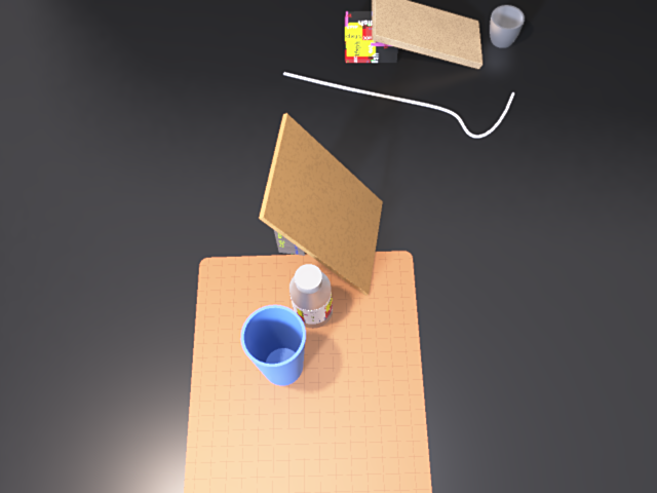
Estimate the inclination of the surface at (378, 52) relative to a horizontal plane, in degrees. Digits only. 90
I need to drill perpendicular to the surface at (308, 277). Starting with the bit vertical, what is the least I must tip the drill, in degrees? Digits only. 0
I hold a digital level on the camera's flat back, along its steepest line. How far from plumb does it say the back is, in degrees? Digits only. 63
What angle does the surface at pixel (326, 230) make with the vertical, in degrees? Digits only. 34
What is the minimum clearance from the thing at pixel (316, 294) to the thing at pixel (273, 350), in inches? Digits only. 1
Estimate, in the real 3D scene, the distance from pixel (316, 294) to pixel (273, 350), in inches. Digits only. 4
